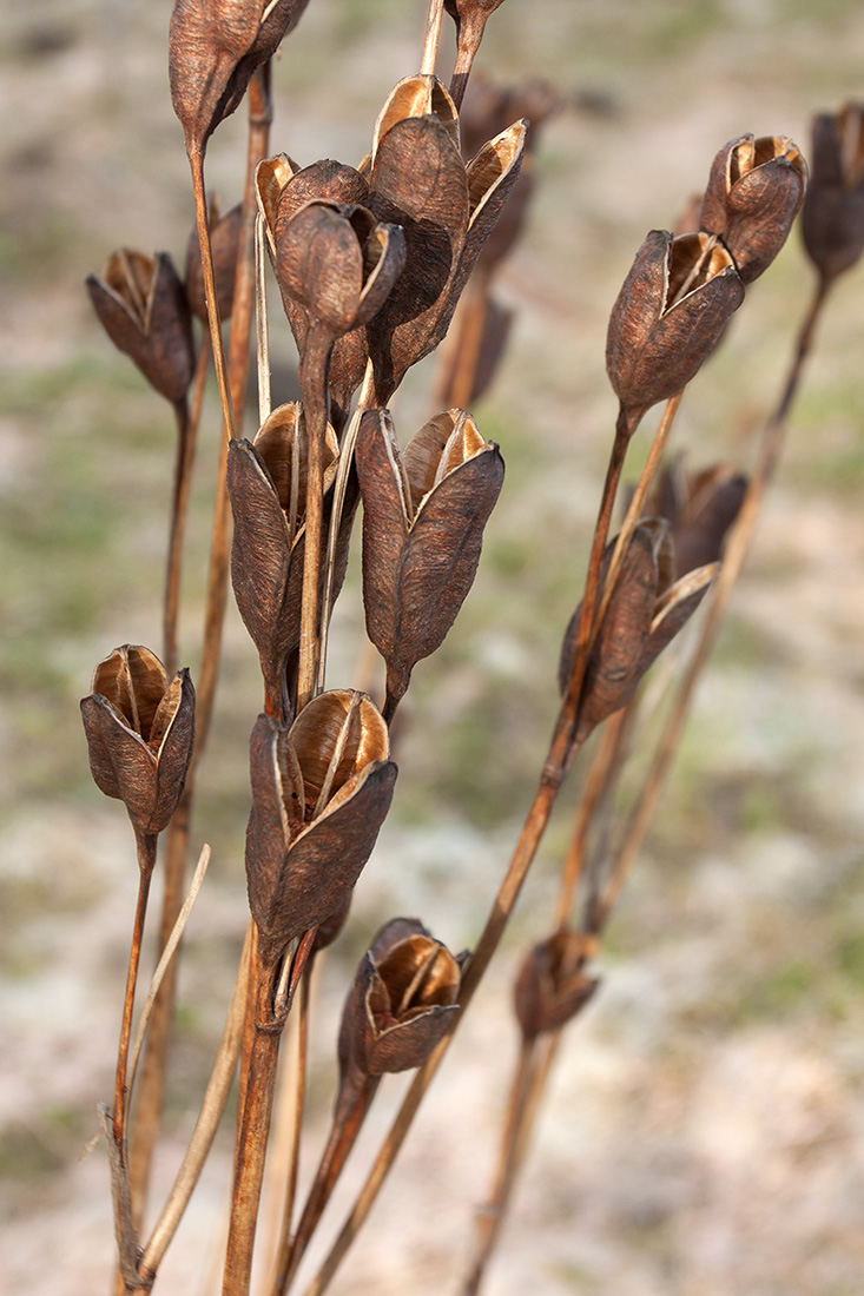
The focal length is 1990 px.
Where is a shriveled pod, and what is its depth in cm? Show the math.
Pixel: (422, 531)
Edge pixels: (388, 718), (437, 415)
Apparent span = sqrt((437 - 388)**2 + (718 - 415)**2) = 307 px
True span ~ 4.6 cm
Depth = focal length * true span / apparent span = 1990 * 4.6 / 307 = 29.8 cm
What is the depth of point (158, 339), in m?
0.404
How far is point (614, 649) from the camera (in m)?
0.347
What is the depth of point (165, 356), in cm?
40.6
